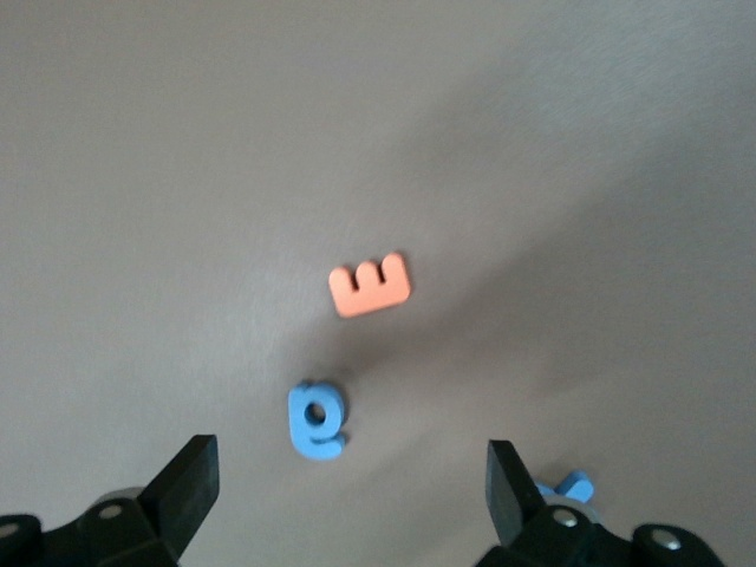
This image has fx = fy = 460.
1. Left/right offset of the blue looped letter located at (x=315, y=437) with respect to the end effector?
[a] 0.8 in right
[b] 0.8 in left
[b]
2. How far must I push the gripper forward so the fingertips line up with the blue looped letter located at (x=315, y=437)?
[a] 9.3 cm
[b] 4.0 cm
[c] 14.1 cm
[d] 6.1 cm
[b]
